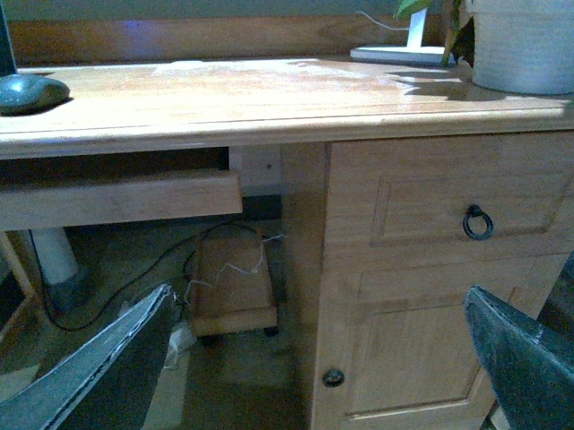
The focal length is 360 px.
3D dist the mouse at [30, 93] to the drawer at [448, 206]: 526 millimeters
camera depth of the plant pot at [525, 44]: 433 millimeters
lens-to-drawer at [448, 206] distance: 459 millimeters
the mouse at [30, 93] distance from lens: 410 millimeters
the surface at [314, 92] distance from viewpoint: 488 millimeters
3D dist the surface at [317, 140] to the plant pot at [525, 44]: 293 millimeters
